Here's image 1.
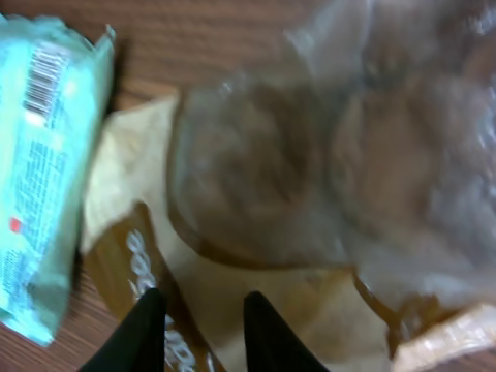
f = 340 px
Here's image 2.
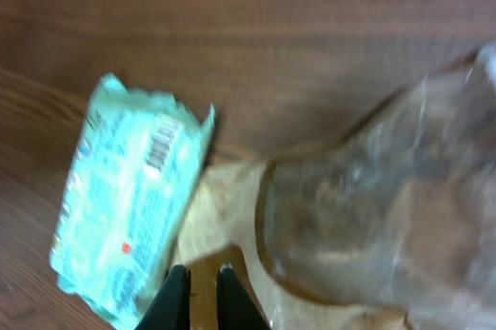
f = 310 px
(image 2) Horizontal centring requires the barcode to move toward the right.
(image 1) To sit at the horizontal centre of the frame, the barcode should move right.
